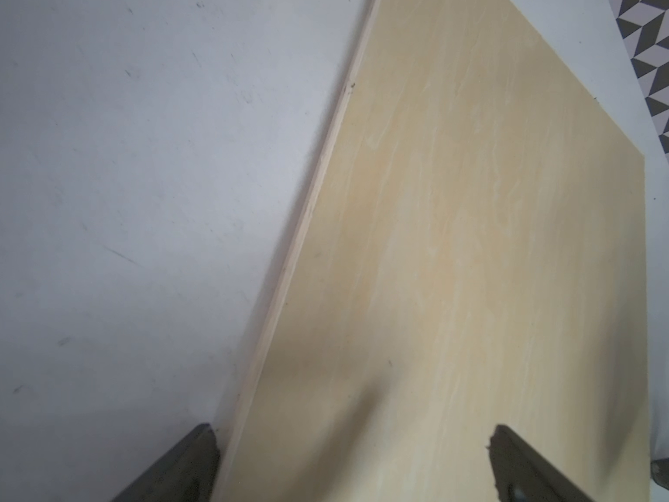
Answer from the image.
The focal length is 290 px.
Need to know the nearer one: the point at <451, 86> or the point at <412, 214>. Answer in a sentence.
Out of the point at <451, 86> and the point at <412, 214>, closest to the camera is the point at <412, 214>.
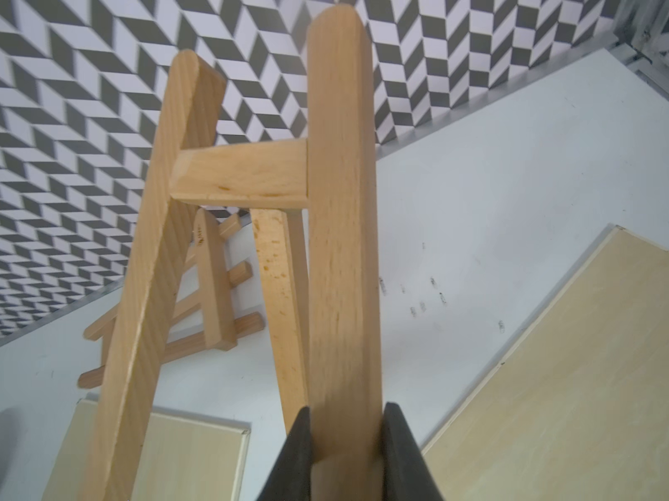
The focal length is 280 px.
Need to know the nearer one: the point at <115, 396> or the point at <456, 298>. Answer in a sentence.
Out of the point at <115, 396> and the point at <456, 298>, closest to the camera is the point at <115, 396>.
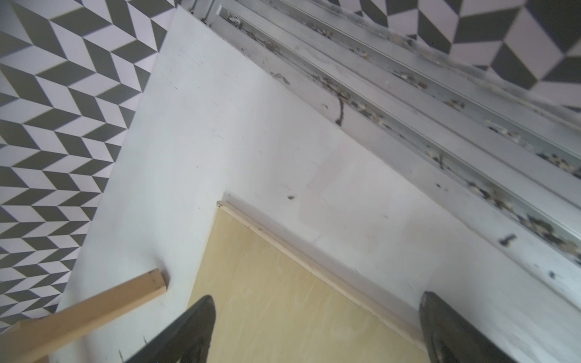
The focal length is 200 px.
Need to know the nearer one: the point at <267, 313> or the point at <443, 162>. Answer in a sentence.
Out of the point at <267, 313> and the point at <443, 162>, closest to the camera is the point at <443, 162>.
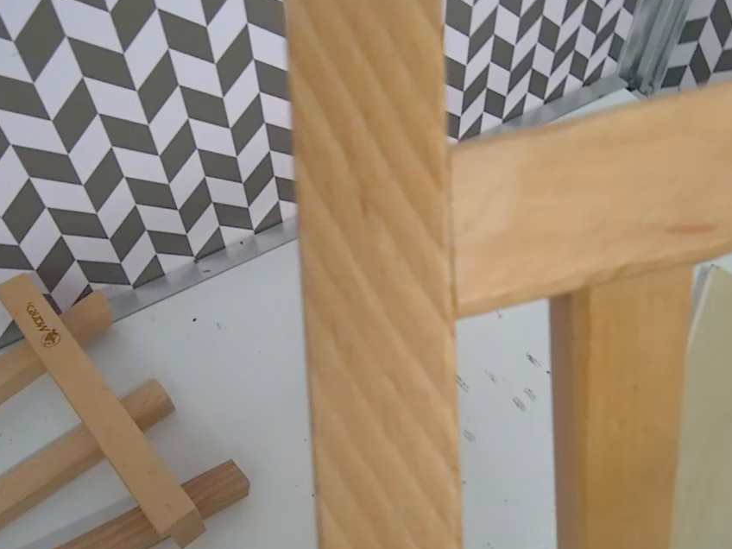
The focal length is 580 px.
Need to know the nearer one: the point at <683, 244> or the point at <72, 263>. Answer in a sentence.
Out of the point at <683, 244> and the point at <72, 263>, closest to the camera is the point at <683, 244>.
